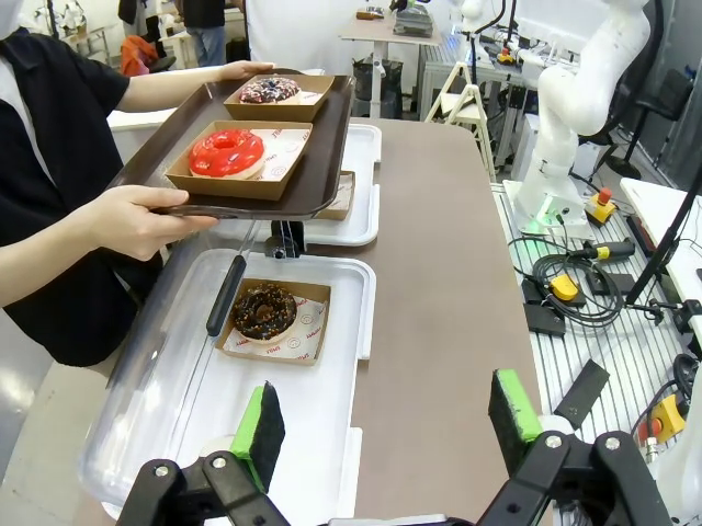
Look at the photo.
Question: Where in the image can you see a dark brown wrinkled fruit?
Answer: Not in this picture.

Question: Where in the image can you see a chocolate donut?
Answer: (263, 309)

